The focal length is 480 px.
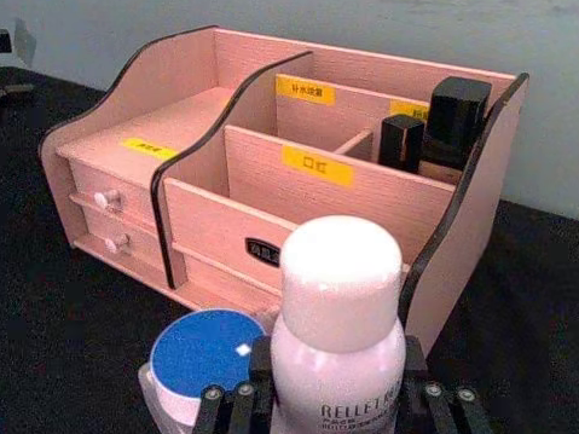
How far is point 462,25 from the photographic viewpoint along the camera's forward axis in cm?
39.6

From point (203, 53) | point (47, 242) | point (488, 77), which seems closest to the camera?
point (488, 77)

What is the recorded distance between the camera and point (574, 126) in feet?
1.257

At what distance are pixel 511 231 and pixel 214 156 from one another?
0.251 m

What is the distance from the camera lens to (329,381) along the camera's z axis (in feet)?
0.424

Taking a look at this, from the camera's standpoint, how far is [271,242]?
256mm

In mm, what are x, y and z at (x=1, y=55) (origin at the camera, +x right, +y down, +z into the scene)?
(-492, -278, 827)

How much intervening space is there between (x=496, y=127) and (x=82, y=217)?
0.302 m

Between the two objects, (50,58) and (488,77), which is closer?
(488,77)

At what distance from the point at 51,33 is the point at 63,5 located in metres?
0.065

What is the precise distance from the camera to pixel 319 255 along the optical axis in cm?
12.3

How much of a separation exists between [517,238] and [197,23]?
0.423 meters

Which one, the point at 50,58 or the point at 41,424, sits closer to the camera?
the point at 41,424

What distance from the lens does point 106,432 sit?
25.0 cm

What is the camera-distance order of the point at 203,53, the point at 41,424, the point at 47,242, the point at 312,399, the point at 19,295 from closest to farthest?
1. the point at 312,399
2. the point at 41,424
3. the point at 19,295
4. the point at 47,242
5. the point at 203,53

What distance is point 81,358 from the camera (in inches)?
11.45

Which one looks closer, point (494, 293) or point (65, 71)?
point (494, 293)

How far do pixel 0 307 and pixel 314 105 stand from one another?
0.836 feet

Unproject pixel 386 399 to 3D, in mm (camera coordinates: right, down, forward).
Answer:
(28, 53, 138)

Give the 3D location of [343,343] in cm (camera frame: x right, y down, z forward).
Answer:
(1.4, 3.3, 12.6)

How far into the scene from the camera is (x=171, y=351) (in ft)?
0.729

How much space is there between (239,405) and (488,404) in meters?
0.177

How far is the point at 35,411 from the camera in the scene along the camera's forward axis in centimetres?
26.2
